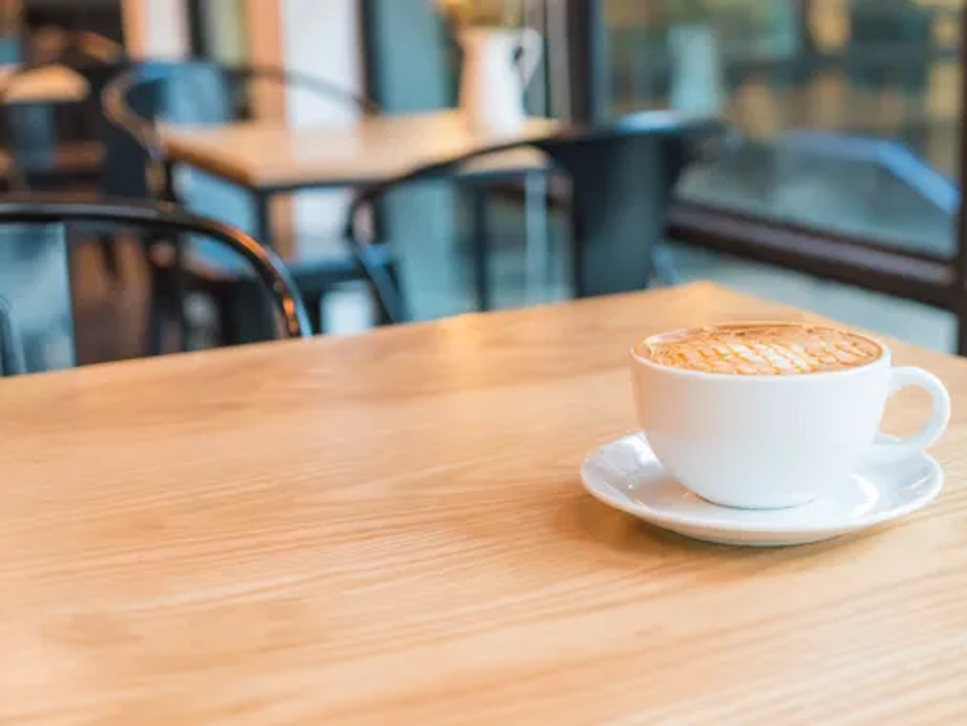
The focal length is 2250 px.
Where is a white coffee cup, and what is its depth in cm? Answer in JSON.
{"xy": [776, 427], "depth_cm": 94.6}
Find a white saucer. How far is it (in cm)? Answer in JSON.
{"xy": [734, 526], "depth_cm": 94.6}
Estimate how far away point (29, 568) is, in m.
0.954
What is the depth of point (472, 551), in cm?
95.7
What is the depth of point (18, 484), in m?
1.017
